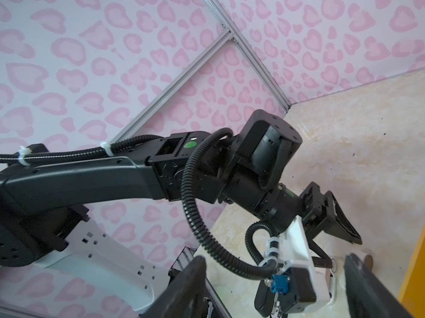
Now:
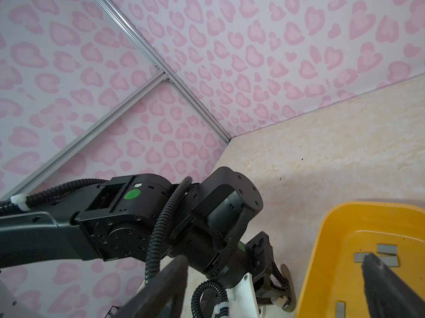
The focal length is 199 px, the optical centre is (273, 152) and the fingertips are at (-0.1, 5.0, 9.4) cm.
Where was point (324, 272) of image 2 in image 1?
out of view
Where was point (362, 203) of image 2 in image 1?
out of view
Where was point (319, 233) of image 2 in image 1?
[423, 233]
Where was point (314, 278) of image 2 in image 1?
[414, 287]
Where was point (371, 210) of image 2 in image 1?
out of view
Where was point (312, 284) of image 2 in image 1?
[411, 293]
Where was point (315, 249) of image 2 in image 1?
[417, 252]
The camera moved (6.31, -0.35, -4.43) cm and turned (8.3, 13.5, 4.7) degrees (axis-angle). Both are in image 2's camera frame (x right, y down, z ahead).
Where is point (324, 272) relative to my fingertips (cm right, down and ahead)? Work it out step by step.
In image 1: out of view, so can't triangulate
Depth ≈ 30.4 cm
Right of the camera ≈ 7.8 cm
Down from the camera ≈ 17.2 cm
Offset = (right, down, depth) - fingertips = (7.8, 17.2, 30.4) - (-0.1, 5.0, 9.4) = (7.9, 12.2, 21.0) cm
Between the fingers? no
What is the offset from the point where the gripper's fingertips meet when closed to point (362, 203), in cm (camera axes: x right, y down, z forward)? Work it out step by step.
In image 1: out of view, so can't triangulate
Depth ≈ 30.9 cm
Right of the camera ≈ 13.9 cm
Down from the camera ≈ 7.4 cm
Offset = (right, down, depth) - fingertips = (13.9, 7.4, 30.9) - (-0.1, 5.0, 9.4) = (14.0, 2.4, 21.5) cm
Between the fingers? no
